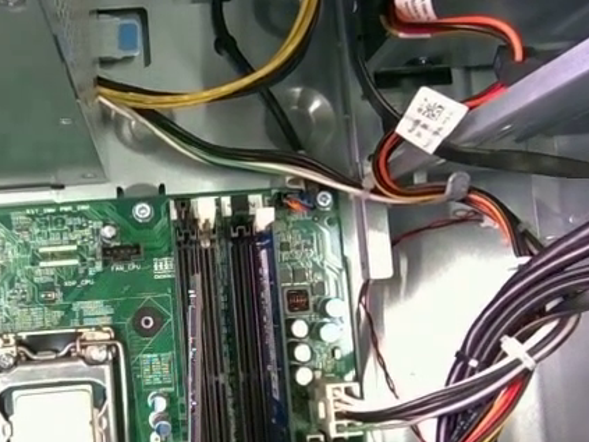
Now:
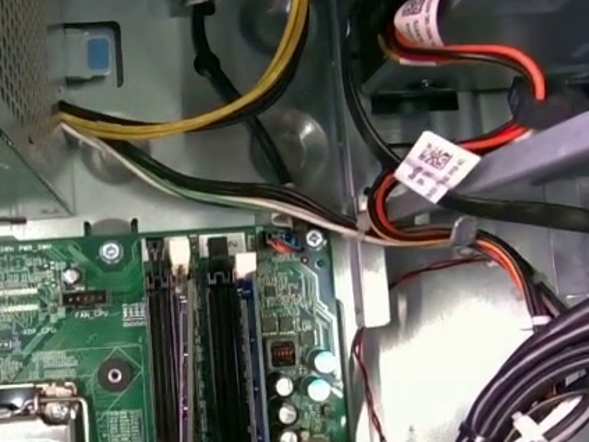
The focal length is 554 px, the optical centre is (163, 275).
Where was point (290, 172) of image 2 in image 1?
[301, 141]
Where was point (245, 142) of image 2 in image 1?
[260, 117]
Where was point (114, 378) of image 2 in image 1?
[147, 324]
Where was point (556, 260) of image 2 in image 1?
[538, 208]
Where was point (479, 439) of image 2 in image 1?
[472, 362]
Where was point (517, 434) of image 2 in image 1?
[504, 354]
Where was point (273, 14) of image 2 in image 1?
[285, 0]
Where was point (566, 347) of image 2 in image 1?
[545, 278]
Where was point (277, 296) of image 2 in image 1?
[291, 251]
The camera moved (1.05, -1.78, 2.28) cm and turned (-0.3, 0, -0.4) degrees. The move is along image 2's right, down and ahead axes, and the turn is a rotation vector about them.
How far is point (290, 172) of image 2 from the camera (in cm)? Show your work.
In image 1: (301, 141)
Lens distortion: small
Corrected for the turn = (301, 141) rotated by (0.3, 0, 0.4) degrees = (302, 139)
Shift in y = 139 − 172 = -33 px
Pixels from centre = 139 − 275 = -136 px
Depth = (focal length × move down − pixels from centre × move ahead) ÷ shift = (554 × (-1.78) − (-136) × 2.28) ÷ (-33) = (-986.12 − (-310.08)) ÷ (-33) = -676.04 ÷ (-33) = 20.5 cm
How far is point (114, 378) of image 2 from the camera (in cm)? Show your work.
In image 1: (147, 324)
Lens distortion: small
Corrected for the turn = (147, 324) rotated by (0.3, 0, 0.4) degrees = (147, 321)
Shift in y = 321 − 378 = -57 px
Pixels from centre = 321 − 275 = 46 px
Depth = (focal length × move down − pixels from centre × move ahead) ÷ shift = (554 × (-1.78) − 46 × 2.28) ÷ (-57) = (-986.12 − 104.88) ÷ (-57) = -1091 ÷ (-57) = 19.1 cm
